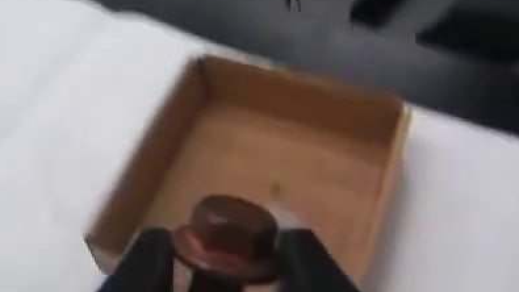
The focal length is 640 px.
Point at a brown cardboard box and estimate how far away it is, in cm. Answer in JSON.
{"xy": [301, 146], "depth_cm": 45.3}
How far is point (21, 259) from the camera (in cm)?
41.3
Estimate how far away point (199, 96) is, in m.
0.460
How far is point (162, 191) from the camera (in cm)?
43.2
